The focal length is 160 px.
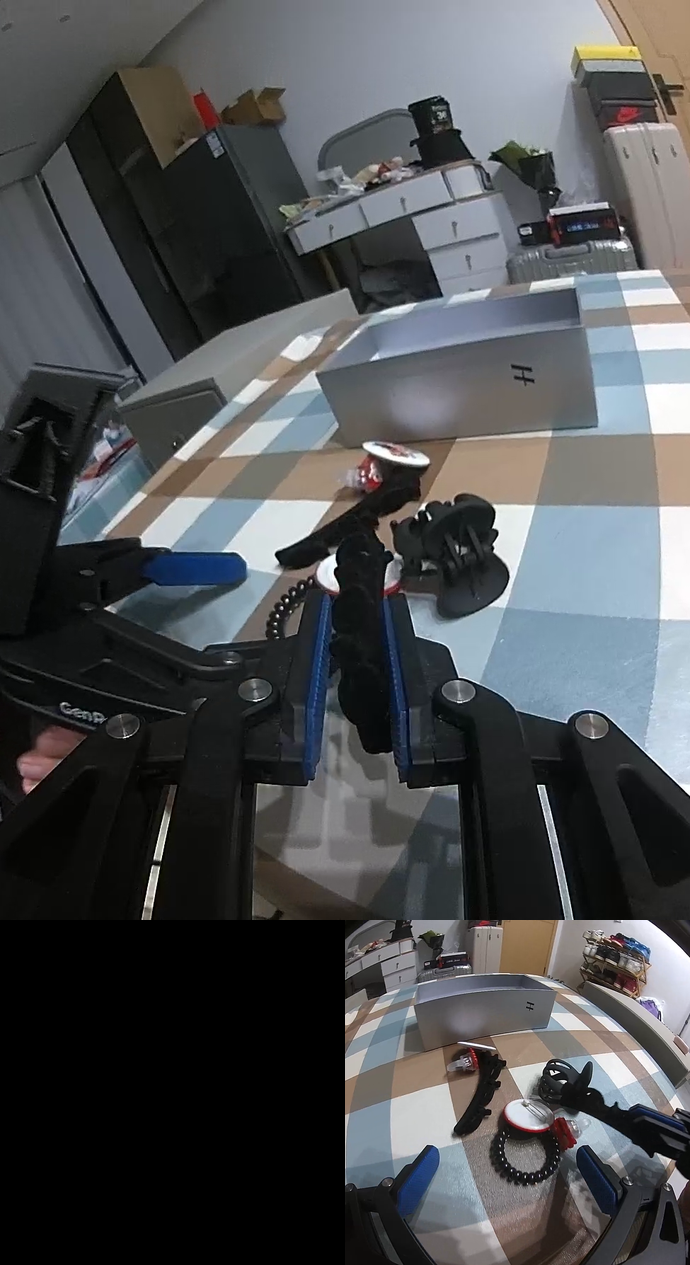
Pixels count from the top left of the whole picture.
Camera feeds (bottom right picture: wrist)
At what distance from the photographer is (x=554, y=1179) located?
110mm

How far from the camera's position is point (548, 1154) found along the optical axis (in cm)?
12.2

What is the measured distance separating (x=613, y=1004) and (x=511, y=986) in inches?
12.68

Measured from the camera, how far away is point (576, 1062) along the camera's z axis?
0.200 meters

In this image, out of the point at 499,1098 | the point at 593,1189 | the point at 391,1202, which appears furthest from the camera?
the point at 499,1098

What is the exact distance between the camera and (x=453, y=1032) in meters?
0.174

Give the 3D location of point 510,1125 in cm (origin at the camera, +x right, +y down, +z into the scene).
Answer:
(-0.5, 2.7, 13.3)

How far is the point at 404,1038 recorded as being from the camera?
18.6 cm

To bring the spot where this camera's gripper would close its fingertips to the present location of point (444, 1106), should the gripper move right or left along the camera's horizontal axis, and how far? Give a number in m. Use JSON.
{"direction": "left", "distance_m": 0.057}

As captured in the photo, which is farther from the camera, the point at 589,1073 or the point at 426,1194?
the point at 589,1073

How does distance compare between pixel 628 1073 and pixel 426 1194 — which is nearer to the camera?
pixel 426 1194

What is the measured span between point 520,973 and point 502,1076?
239.6 centimetres

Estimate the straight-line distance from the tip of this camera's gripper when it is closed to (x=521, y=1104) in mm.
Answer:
36

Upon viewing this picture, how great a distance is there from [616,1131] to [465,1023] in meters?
0.205

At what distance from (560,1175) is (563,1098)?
6.0 cm

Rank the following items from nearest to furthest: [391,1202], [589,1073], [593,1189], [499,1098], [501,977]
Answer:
[391,1202] < [593,1189] < [589,1073] < [499,1098] < [501,977]

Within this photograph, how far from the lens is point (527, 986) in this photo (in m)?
0.239

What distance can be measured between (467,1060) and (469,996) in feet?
0.237

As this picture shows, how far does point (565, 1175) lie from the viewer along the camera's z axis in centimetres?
11.3

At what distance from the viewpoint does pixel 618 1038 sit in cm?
28.4

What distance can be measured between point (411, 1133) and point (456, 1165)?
0.158 ft

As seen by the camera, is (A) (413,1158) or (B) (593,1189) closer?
(B) (593,1189)

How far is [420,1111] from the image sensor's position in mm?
126

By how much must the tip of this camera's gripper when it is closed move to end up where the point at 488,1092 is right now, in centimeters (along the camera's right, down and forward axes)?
(-1.7, -4.2, 1.2)

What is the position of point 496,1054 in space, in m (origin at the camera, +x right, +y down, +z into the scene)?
(-0.022, -0.040, 0.168)

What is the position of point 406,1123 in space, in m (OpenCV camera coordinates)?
(-0.096, 0.026, 0.117)

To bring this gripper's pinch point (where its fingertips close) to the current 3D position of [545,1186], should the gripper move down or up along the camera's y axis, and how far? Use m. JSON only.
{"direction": "down", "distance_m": 0.027}
